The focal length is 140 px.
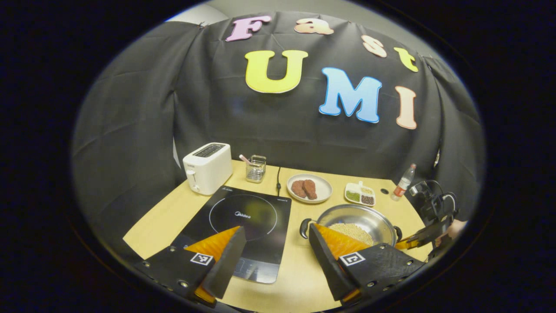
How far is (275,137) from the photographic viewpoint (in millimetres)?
780

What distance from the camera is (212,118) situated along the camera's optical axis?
766 millimetres

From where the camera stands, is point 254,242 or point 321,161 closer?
point 254,242

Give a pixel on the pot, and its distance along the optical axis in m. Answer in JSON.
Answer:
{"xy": [358, 221], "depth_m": 0.414}

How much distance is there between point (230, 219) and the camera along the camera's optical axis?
38.2cm

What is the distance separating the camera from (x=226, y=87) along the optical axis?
67.0cm

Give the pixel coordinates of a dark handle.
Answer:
(304, 226)

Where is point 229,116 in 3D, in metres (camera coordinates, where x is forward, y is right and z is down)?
(0.753, -0.288, -0.298)

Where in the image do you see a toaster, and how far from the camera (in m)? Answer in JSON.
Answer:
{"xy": [208, 167], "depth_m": 0.476}

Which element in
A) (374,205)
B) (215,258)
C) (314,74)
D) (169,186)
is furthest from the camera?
(169,186)

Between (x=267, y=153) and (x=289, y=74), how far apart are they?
0.534m

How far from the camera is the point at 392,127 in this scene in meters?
0.642

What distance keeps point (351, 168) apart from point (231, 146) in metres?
0.780

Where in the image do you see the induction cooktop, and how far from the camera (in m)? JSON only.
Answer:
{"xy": [255, 208], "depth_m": 0.443}

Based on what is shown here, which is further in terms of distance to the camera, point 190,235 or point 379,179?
point 379,179

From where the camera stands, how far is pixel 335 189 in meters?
0.648

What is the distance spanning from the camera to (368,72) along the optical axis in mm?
520

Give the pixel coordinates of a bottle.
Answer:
(403, 181)

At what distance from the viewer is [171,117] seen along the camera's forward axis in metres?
0.732

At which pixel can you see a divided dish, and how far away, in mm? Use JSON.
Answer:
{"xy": [360, 194], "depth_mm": 579}

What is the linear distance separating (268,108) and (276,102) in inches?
2.28

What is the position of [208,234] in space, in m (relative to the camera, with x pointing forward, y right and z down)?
(0.308, -0.196, 0.237)

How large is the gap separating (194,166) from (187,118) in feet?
1.888
